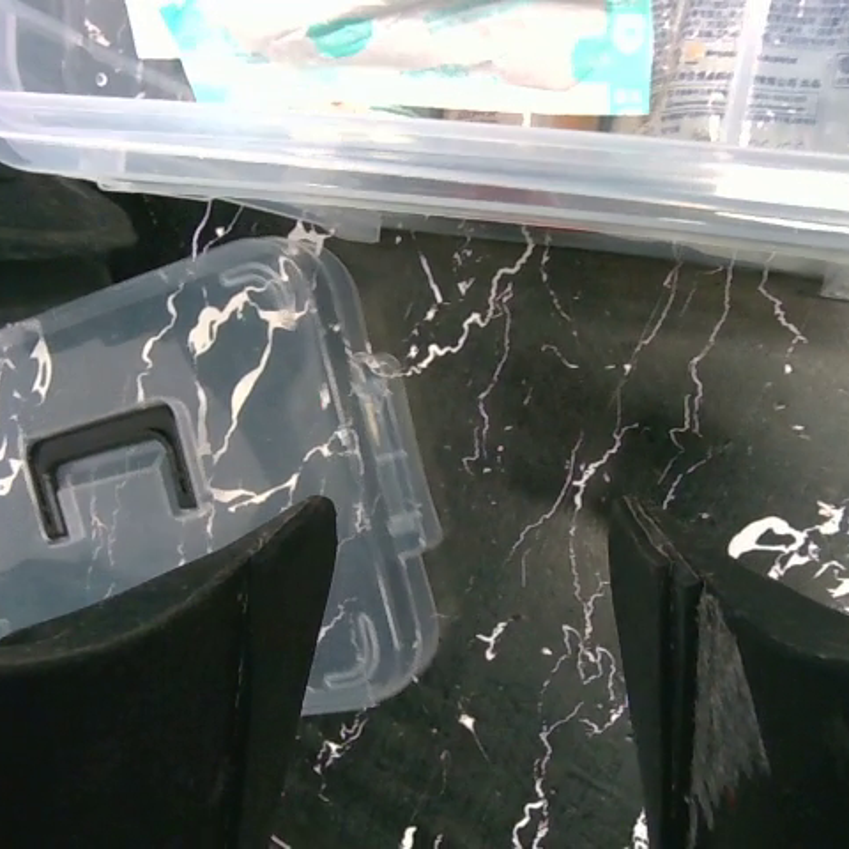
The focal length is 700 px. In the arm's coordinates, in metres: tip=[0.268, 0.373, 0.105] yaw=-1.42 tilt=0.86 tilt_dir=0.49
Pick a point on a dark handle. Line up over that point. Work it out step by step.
Dark handle: at (151, 423)
Where the gripper would land: (570, 462)
Error right in the picture ≈ -0.174 m
Error up in the picture ≈ 0.008 m
Picture right, in the arm's axes = (cos(yaw), sin(yaw)) = (cos(-1.42), sin(-1.42)) = (0.150, -0.989)
Picture up, in the arm's axes = (-sin(yaw), cos(yaw)) = (0.989, 0.150)
Move = error right × picture right + error up × picture up = -0.174 × (0.150, -0.989) + 0.008 × (0.989, 0.150) = (-0.018, 0.173) m
Target = tip + move = (0.268, 0.373) + (-0.018, 0.173) = (0.250, 0.546) m
Distance to move = √((-0.018)² + 0.173²) = 0.174 m
Lined up before the move (within 0.02 m)? 0.174 ≥ 0.02, so no
